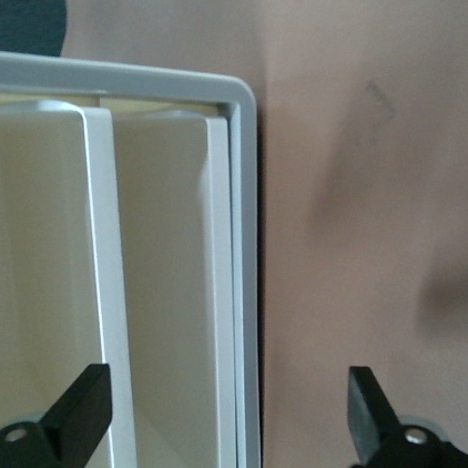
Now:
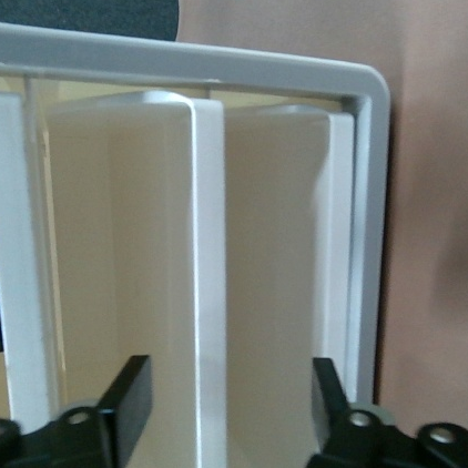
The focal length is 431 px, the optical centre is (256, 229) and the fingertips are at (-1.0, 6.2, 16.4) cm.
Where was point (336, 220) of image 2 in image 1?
[217, 212]
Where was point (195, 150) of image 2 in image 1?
[89, 153]
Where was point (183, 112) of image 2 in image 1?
[75, 119]
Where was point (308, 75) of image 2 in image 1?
[185, 86]
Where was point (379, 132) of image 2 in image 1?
[249, 135]
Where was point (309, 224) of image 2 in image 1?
[196, 217]
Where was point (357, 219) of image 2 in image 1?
[235, 211]
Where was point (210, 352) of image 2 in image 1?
[115, 348]
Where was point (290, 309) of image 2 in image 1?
[185, 302]
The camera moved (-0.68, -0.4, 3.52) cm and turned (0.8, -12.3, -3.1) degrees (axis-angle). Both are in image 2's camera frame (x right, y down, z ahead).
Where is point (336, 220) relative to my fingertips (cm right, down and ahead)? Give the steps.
Same point in image 1: (217, 212)
Lens distortion: small
Corrected for the turn = (217, 212) rotated by (-0.8, 12.3, 3.1) degrees = (311, 218)
Parallax in x = 311 − 336 = -25 px
Pixels from centre = 311 − 256 = 55 px
Depth = (focal length × move right − pixels from centre × move ahead) ÷ parallax = (431 × (-0.68) − 55 × 3.52) ÷ (-25) = (-293.08 − 193.6) ÷ (-25) = -486.68 ÷ (-25) = 19.5 cm
Right of the camera = (x − centre x) × depth ÷ focal length = (336 − 256) × 19.5 ÷ 431 = 3.6 cm
Down from the camera = (y − centre y) × depth ÷ focal length = (220 − 229) × 19.5 ÷ 431 = -0.4 cm
Offset = (right, down, depth) − fingertips = (3.6, -0.4, 19.5) − (-1.0, 6.2, 16.4) = (4.6, -6.6, 3.1) cm
Would closing now pinch that exact spot? no
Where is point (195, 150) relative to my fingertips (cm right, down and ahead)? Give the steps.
Same point in image 1: (89, 153)
Lens distortion: small
Corrected for the turn = (89, 153) rotated by (-0.8, 12.3, 3.1) degrees = (193, 157)
Parallax in y = 157 − 150 = 7 px, too small to triangulate
Depth ≈ 16.4 cm
Right of the camera = (x − centre x) × depth ÷ focal length = (195 − 256) × 16.4 ÷ 431 = -2.3 cm
Down from the camera = (y − centre y) × depth ÷ focal length = (150 − 229) × 16.4 ÷ 431 = -3.0 cm
Offset = (right, down, depth) − fingertips = (-2.3, -3.0, 16.4) − (-1.0, 6.2, 16.4) = (-1.3, -9.2, 0.0) cm
Would closing now pinch that exact spot? no
